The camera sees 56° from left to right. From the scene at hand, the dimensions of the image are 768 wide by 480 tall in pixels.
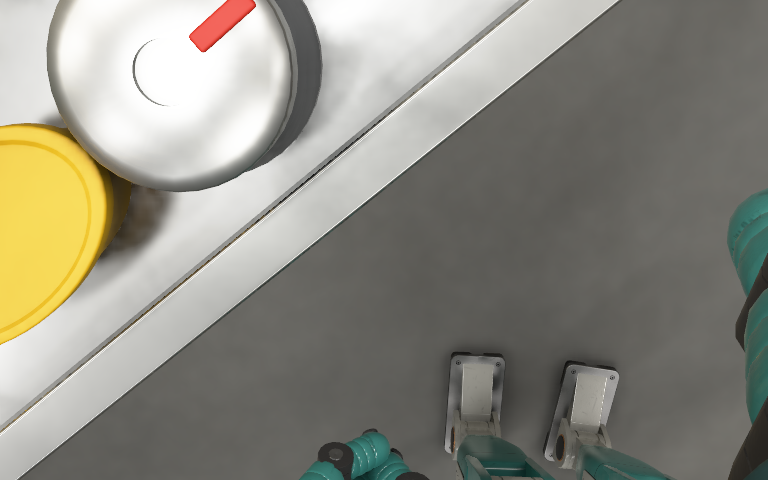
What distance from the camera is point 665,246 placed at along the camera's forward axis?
1.24m

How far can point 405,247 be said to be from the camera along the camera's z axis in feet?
4.09

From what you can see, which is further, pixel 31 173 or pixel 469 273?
pixel 469 273

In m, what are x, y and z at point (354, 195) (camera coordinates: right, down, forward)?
(-0.013, -0.019, 0.316)

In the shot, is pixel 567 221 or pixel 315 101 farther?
pixel 567 221

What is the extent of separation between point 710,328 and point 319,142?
1.15 metres

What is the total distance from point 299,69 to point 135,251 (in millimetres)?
132

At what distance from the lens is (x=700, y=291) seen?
4.153ft

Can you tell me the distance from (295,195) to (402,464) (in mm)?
134

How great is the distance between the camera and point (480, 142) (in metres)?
1.20

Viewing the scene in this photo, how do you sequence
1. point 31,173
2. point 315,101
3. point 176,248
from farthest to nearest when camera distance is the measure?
1. point 176,248
2. point 315,101
3. point 31,173

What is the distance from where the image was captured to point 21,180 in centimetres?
28.6

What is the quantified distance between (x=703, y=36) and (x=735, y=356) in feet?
1.86

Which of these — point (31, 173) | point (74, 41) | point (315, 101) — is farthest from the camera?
point (315, 101)

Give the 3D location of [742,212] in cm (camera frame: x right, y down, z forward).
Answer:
(6.3, -0.5, 12.8)

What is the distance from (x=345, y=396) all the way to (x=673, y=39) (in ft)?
2.70

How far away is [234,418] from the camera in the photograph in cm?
134.2

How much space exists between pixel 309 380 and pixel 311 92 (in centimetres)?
106.5

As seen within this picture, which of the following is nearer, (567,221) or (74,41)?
(74,41)

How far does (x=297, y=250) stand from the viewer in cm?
32.3

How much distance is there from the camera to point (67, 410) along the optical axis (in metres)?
0.35

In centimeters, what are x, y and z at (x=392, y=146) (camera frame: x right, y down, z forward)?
(0.4, -4.0, 31.0)

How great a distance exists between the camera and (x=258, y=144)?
10.56 inches
